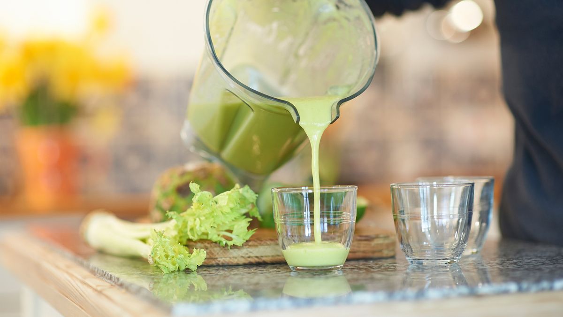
Q: Kindly provide the distance between the empty drinking glass at <432, 220> and the wooden cutting board at <274, 255>.
[A] 175 mm
[B] 103 mm
A: A
Q: camera to the wooden cutting board at <274, 255> distance pls
[A] 1635 mm
[B] 1027 mm
A: B
Q: Range to the green vegetable on board at <177, 230>?
[A] 2585 mm
[B] 1624 mm
[C] 641 mm
[D] 1020 mm
A: D
Q: Report the depth value at the empty drinking glass at <432, 220>.
[A] 946 mm
[B] 482 mm
[C] 1858 mm
[D] 3648 mm
A: A
Q: How far off is the surface at <241, 239> from whoever took this picture?
[A] 1009 mm
[B] 622 mm
A: A
